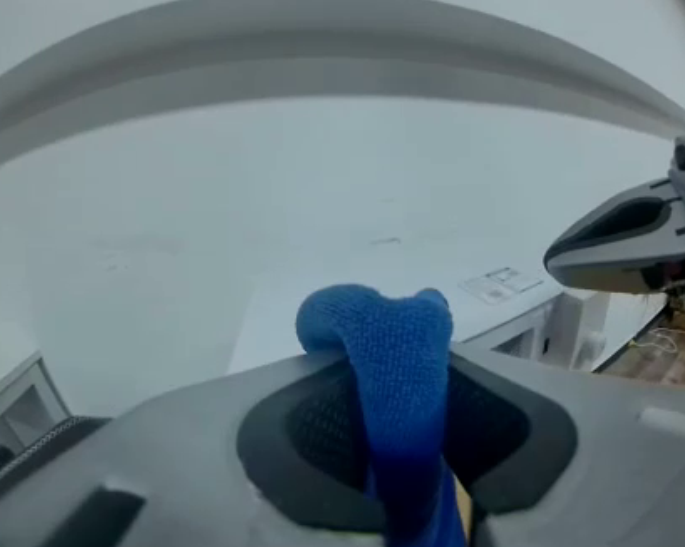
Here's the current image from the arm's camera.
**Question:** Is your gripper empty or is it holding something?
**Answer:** It is holding something between its fingers.

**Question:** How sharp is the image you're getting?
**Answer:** Somewhat soft and blurry.

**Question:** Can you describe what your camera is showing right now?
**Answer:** A blue cloth is held in a grey and black gripper in front of a white surface, with another gripper-like part at the right and some white furniture in the background.

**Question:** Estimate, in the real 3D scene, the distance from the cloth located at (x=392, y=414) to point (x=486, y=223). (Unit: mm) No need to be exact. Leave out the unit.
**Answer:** 668

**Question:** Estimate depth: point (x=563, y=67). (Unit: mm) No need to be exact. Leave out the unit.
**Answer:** 431

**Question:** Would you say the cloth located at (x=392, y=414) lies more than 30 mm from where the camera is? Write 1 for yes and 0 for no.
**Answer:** 1

